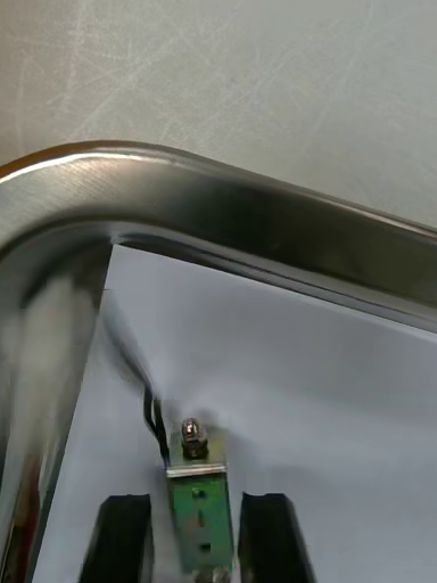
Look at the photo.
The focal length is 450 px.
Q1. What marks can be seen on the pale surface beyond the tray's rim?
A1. Fine scratches

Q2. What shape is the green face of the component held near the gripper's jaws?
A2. Rectangular

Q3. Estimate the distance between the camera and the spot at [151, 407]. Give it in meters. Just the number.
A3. 0.109

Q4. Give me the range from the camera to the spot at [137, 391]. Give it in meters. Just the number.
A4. 0.107

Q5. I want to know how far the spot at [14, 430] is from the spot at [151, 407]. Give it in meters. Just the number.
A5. 0.032

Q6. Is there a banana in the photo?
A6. No, there is no banana in the photo.

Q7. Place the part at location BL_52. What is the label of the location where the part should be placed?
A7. BL_52

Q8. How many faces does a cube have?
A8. Six faces

